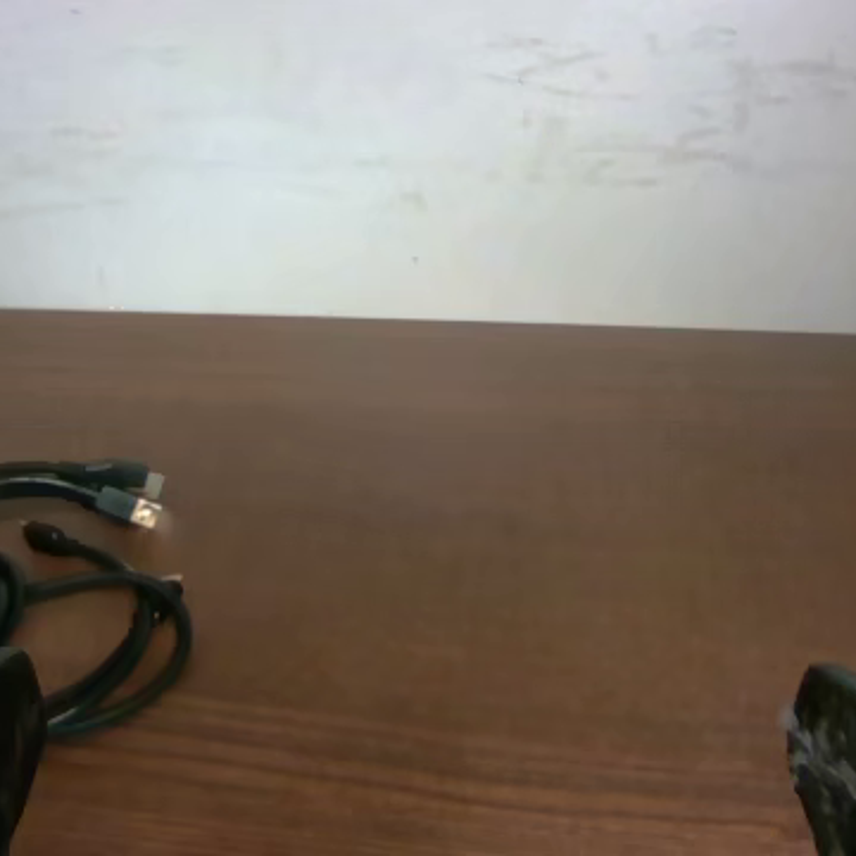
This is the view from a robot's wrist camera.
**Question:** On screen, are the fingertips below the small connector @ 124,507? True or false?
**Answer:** True.

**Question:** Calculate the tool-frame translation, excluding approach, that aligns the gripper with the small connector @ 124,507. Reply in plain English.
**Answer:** In gripper coordinates, pointing the fingers straight at the small connector @ 124,507 calls for a shift of 15.2 centimetres left and 12.8 centimetres down.

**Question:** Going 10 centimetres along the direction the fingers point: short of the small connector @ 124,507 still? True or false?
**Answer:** True

